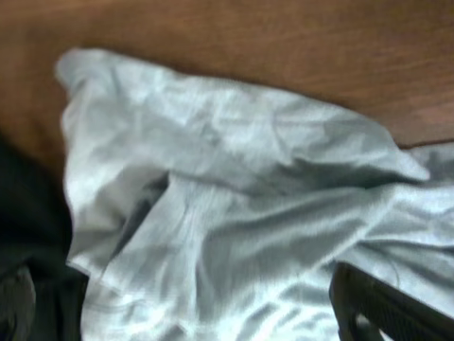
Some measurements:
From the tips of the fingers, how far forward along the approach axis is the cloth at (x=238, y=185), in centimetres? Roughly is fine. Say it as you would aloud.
nine centimetres

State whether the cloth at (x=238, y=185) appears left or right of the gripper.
right

